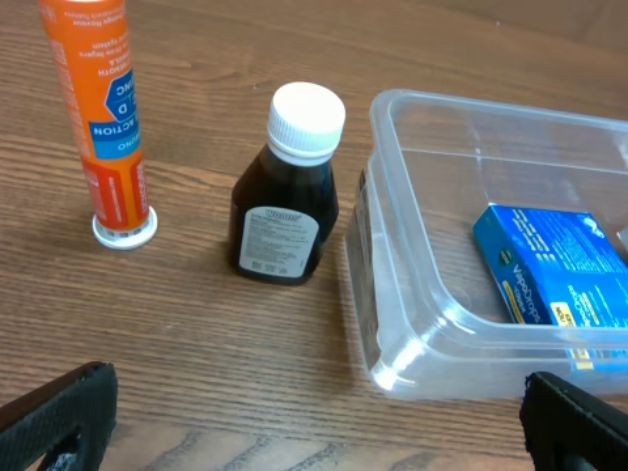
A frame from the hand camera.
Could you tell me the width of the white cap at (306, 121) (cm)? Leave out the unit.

2.9

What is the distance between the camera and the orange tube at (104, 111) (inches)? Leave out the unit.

6.6

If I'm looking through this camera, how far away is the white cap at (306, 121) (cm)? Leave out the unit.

15.9

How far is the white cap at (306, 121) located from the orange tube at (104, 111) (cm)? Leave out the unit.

8.1

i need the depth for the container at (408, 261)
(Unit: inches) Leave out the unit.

6.0

